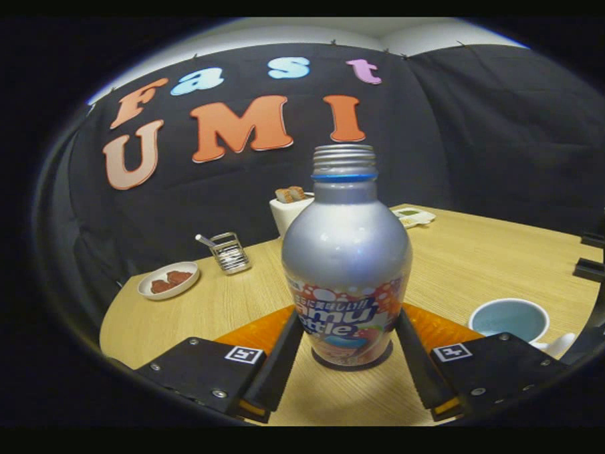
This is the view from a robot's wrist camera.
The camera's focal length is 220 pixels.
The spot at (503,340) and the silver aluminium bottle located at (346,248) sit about 87 mm from each other.
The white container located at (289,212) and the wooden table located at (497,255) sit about 428 mm from each other.
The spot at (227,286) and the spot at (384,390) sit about 349 mm from each other.
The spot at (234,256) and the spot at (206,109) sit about 493 mm from each other.
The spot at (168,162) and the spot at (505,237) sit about 871 mm from each other.
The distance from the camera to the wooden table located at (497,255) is 247 mm.
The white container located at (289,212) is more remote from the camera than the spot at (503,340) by 440 mm.
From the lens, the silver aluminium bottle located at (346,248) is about 84 mm away.
